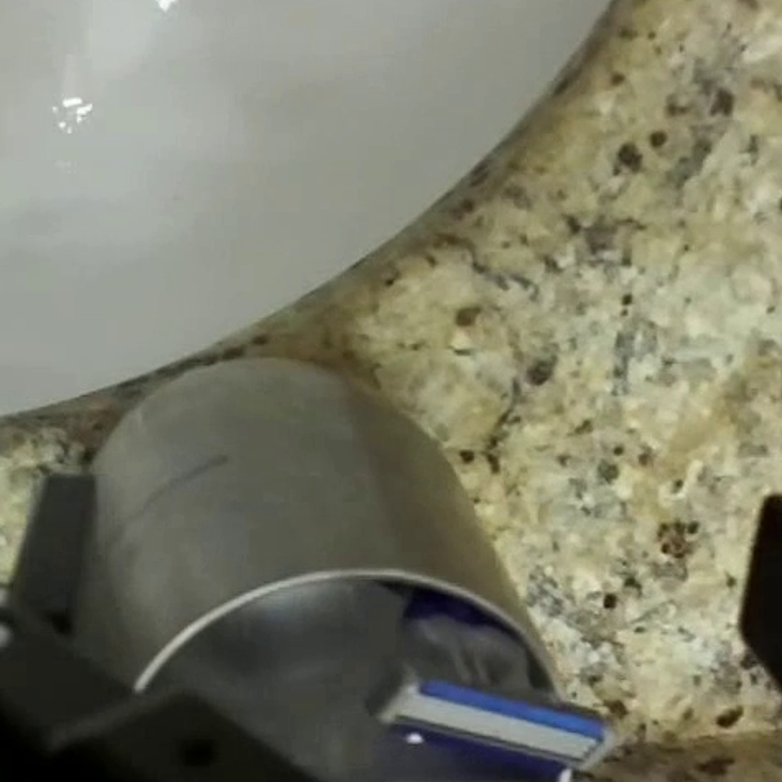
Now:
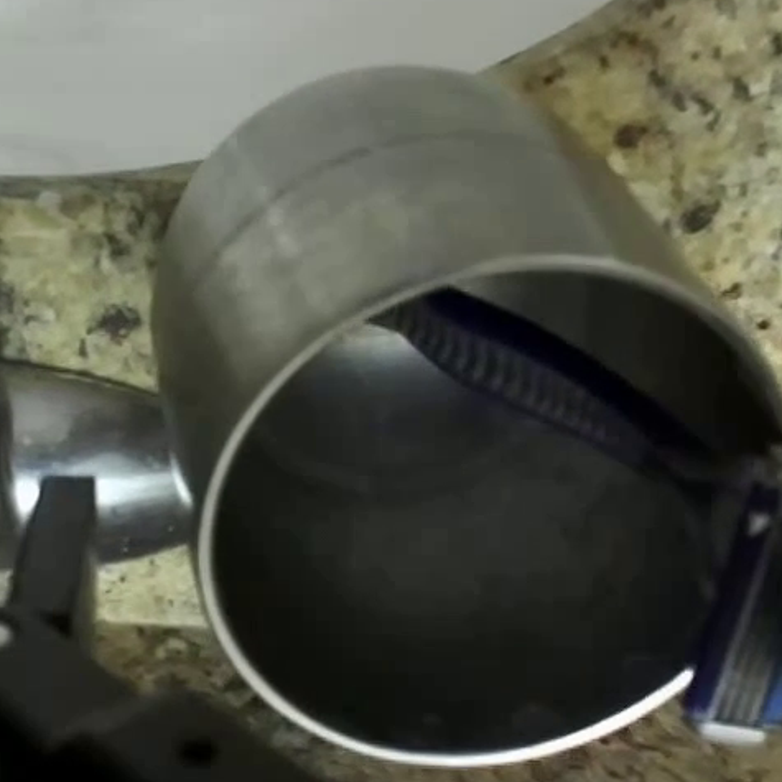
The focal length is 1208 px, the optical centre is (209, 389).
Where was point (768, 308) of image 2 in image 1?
[618, 436]
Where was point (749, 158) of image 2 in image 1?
[572, 318]
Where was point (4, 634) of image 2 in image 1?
on the gripper
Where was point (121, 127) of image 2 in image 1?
[48, 340]
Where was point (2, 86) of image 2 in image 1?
out of view
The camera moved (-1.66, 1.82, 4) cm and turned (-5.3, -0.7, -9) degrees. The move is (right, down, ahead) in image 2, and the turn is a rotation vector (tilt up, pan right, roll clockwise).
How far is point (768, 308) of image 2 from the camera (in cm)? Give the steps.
In image 1: (618, 436)
Lens distortion: small
Corrected for the turn = (618, 436) rotated by (5.3, 0.7, 9) degrees = (630, 389)
Parallax in x = 630 − 768 = -138 px
Pixels from centre = 630 − 209 = 421 px
Depth = (focal length × move right − pixels from centre × move ahead) ÷ parallax = (1208 × (-1.66) − 421 × 4) ÷ (-138) = (-2005.28 − 1684) ÷ (-138) = -3689.28 ÷ (-138) = 26.7 cm
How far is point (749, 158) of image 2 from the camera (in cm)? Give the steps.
In image 1: (572, 318)
Lens distortion: small
Corrected for the turn = (572, 318) rotated by (5.3, 0.7, 9) degrees = (606, 265)
Parallax in x = 606 − 749 = -143 px
Pixels from centre = 606 − 209 = 397 px
Depth = (focal length × move right − pixels from centre × move ahead) ÷ parallax = (1208 × (-1.66) − 397 × 4) ÷ (-143) = (-2005.28 − 1588) ÷ (-143) = -3593.28 ÷ (-143) = 25.1 cm
